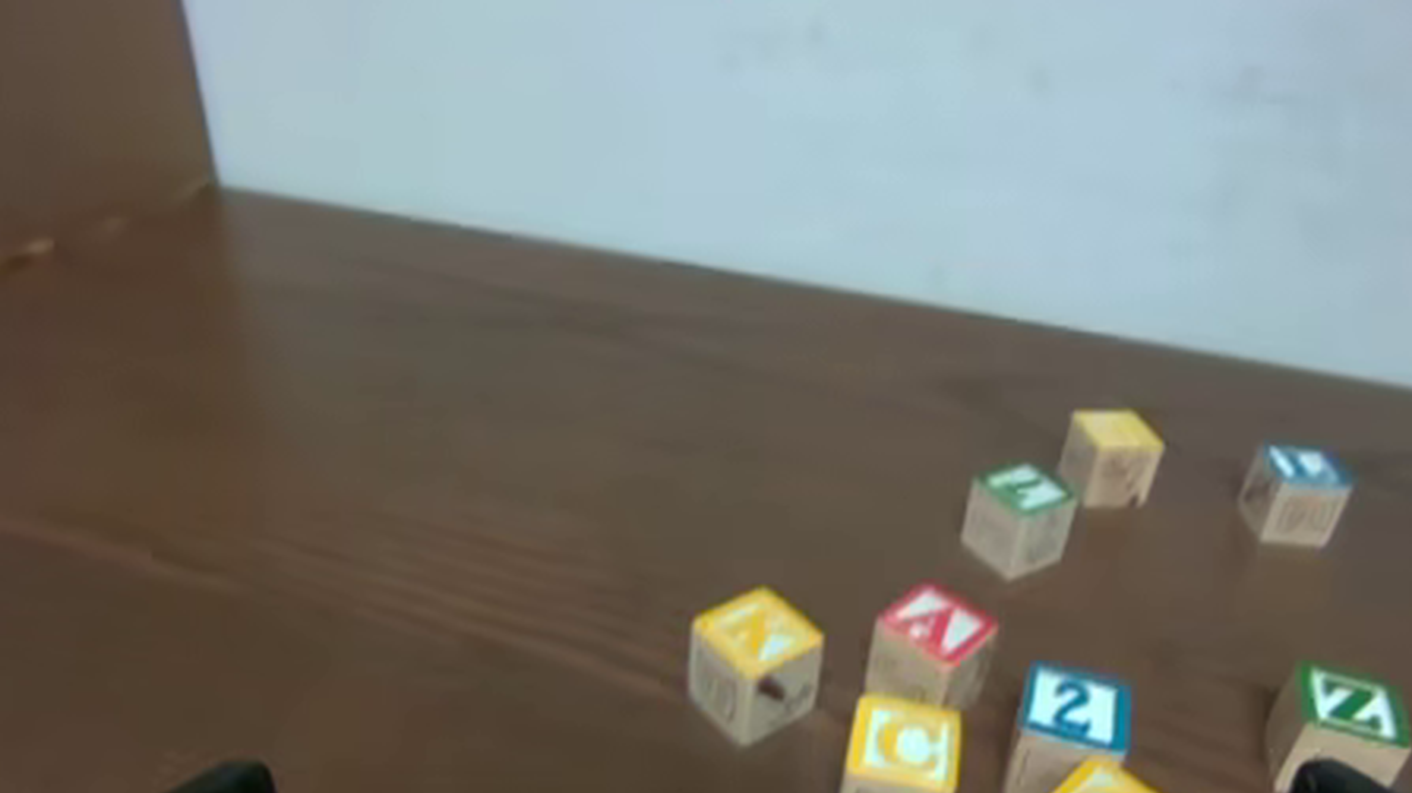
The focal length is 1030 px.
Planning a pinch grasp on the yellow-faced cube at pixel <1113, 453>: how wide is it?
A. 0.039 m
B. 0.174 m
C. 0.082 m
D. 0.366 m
A
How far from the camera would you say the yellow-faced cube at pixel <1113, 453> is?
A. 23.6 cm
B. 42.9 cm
B
